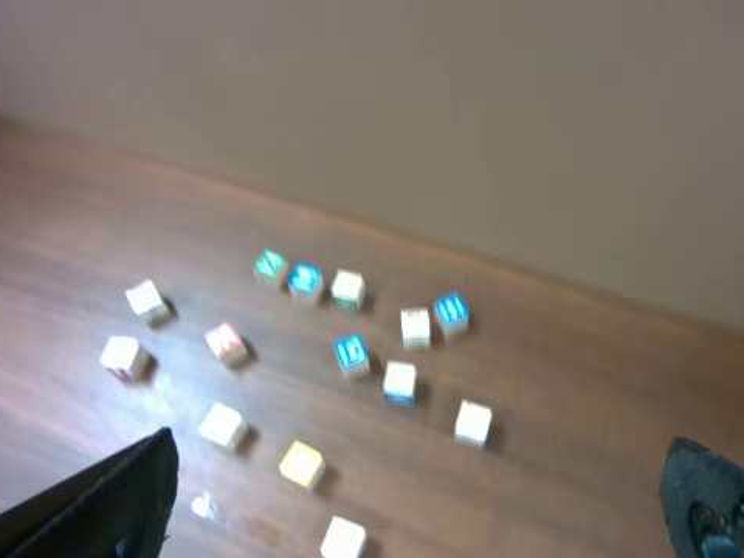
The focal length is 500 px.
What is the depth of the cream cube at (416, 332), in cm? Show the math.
True size ≈ 4.4 cm
Edge pixels: (416, 309), (416, 347)
Size in the image = 347 - 309 = 38 px
Depth = focal length × true size / size in the image = 500 × 4.4 / 38 = 57.9 cm
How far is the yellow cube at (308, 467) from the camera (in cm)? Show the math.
True size ≈ 4.0 cm
Edge pixels: (285, 455), (322, 475)
Size in the image = √((322 - 285)² + (475 - 455)²) = 42 px
Depth = focal length × true size / size in the image = 500 × 4.0 / 42 = 47.6 cm
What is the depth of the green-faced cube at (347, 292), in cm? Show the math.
True size ≈ 4.6 cm
Edge pixels: (343, 308), (353, 271)
Size in the image = √((353 - 343)² + (308 - 271)²) = 38 px
Depth = focal length × true size / size in the image = 500 × 4.6 / 38 = 60.5 cm
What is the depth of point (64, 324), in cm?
59.3
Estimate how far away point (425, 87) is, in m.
0.479
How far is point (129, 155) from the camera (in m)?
0.761
